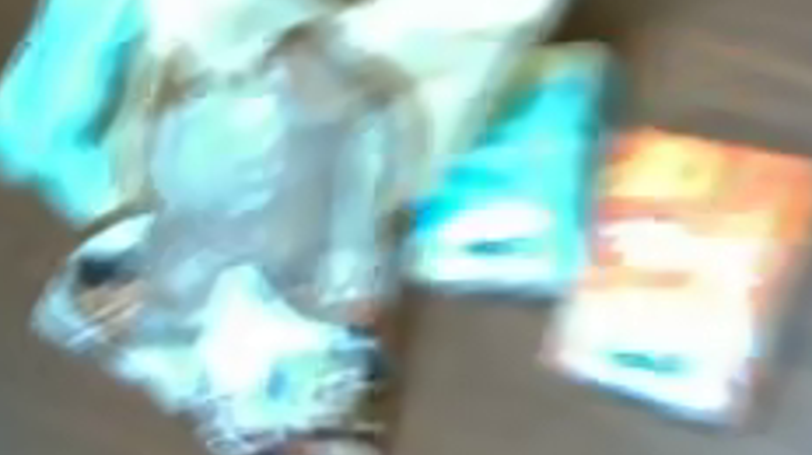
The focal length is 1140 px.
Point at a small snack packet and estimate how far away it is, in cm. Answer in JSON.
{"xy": [708, 204], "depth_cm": 31.8}
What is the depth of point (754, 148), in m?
0.333
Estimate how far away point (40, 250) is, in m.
0.494
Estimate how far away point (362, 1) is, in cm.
33.2
